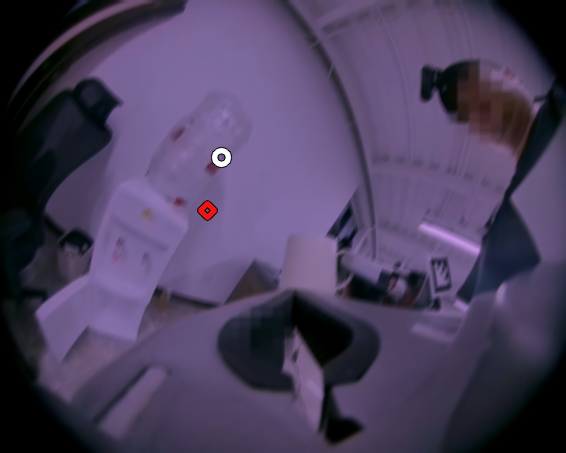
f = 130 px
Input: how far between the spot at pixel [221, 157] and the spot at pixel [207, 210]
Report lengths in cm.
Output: about 48.4cm
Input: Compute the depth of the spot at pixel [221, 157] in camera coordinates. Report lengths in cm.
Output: about 46.3cm
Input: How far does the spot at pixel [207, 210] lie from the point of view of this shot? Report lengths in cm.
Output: about 81.9cm
